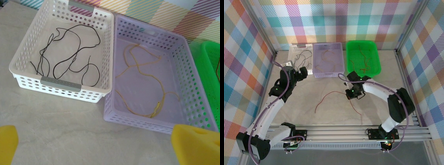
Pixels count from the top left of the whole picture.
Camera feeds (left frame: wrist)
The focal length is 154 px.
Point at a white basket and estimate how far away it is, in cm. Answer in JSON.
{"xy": [62, 83], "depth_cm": 29.7}
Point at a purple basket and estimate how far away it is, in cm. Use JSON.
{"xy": [146, 122], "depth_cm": 33.1}
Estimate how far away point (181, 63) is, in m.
0.50
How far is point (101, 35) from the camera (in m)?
0.53
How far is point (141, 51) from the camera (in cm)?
54.2
